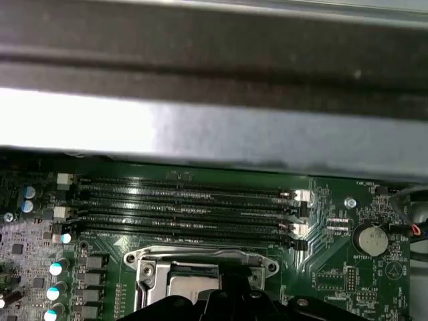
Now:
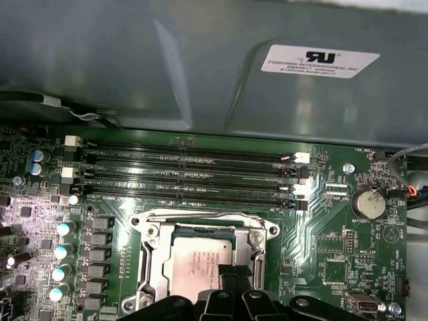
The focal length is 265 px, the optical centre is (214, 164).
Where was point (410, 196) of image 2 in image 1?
[414, 235]
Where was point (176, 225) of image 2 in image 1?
[172, 263]
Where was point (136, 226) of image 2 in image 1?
[131, 263]
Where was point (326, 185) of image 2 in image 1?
[327, 220]
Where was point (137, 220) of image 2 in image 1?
[132, 257]
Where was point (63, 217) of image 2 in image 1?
[56, 254]
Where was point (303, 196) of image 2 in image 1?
[303, 236]
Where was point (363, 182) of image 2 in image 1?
[365, 217]
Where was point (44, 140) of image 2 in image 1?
[36, 175]
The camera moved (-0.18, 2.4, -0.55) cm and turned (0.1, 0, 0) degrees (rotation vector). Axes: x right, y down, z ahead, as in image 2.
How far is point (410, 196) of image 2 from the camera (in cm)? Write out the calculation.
Same point in image 1: (414, 235)
Lens distortion: small
With the camera's turn undone = (414, 235) rotated by (-0.1, 0, 0) degrees = (414, 235)
Disparity in y = 235 - 196 = 39 px
Pixels from centre = 235 - 164 = 71 px
Depth = (focal length * move down - pixels from centre * move ahead) / disparity = (265 * 2.4 - 71 * (-0.55)) / 39 = (636 - (-39.05)) / 39 = 675.05 / 39 = 17.3 cm
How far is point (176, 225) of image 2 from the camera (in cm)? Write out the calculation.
Same point in image 1: (172, 263)
Lens distortion: small
With the camera's turn undone = (172, 263) rotated by (-0.1, 0, 0) degrees = (172, 264)
Disparity in y = 264 - 225 = 39 px
Pixels from centre = 264 - 164 = 100 px
Depth = (focal length * move down - pixels from centre * move ahead) / disparity = (265 * 2.4 - 100 * (-0.55)) / 39 = (636 - (-55)) / 39 = 691 / 39 = 17.7 cm
